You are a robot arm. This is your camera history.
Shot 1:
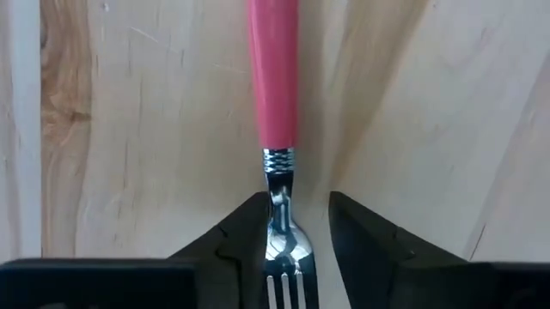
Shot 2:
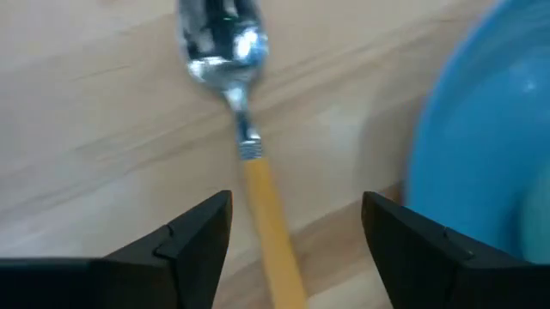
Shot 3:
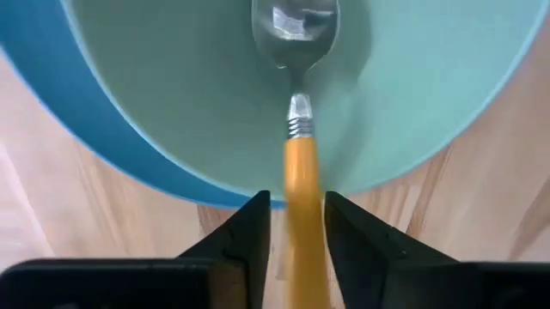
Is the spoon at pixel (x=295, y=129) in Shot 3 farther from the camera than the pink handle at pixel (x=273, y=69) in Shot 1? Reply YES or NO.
YES.
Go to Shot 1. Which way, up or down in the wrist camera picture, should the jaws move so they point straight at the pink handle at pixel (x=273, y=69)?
up
